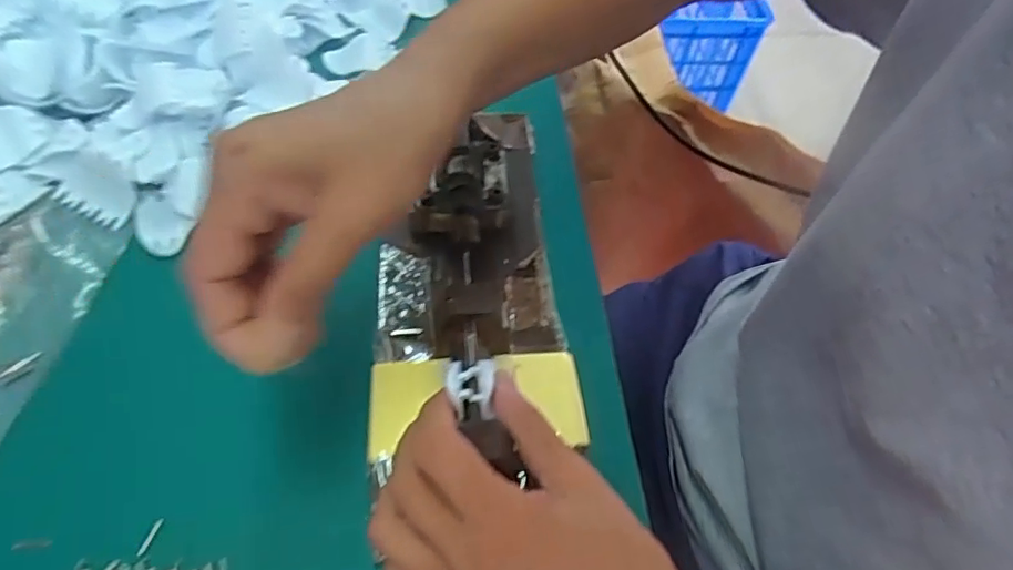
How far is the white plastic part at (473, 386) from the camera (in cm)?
28.8
